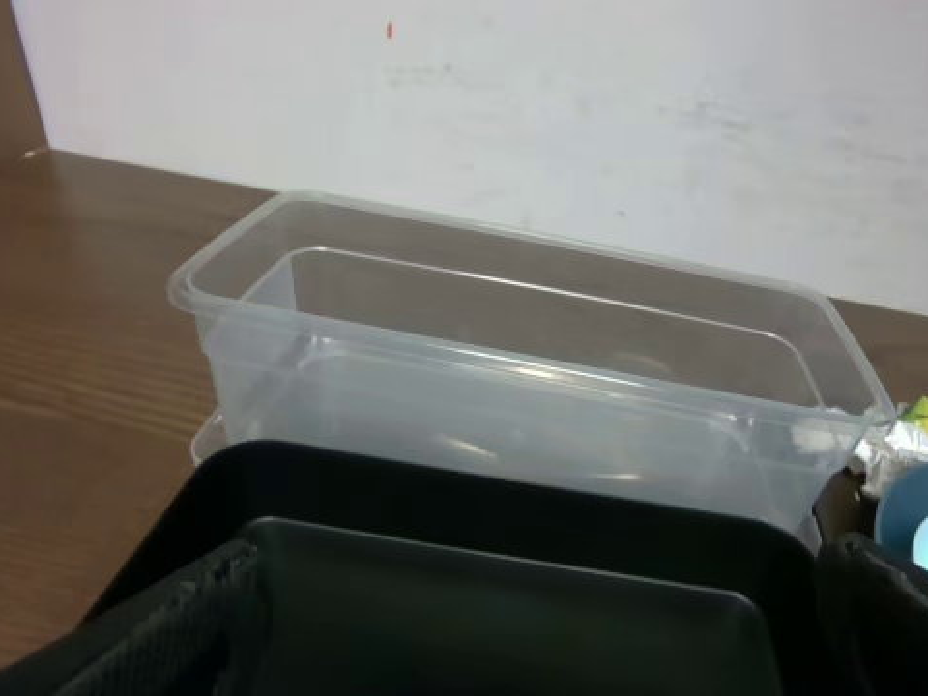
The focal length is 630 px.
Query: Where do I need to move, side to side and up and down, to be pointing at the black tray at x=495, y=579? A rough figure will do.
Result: 0.02 m to the left / 0.15 m down
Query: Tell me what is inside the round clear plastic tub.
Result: The clear tub is rectangular, and looks empty.
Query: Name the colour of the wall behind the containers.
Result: White
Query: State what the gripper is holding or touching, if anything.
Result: I can't tell for sure, but the dark finger-like shapes at the lower edges seem to be at the sides of the black container.
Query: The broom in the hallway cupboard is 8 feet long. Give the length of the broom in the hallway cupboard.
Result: The broom in the hallway cupboard is 8 feet long.
